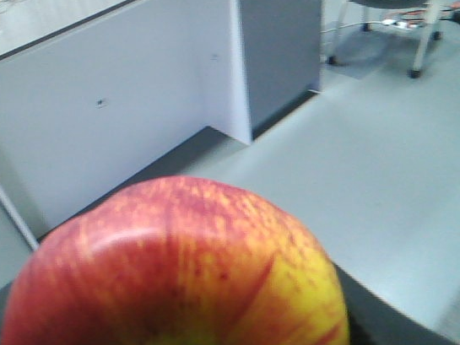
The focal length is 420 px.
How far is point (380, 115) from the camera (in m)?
2.17
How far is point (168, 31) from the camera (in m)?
1.90
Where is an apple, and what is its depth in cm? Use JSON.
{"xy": [186, 283], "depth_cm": 7.3}
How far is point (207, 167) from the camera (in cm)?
209.0
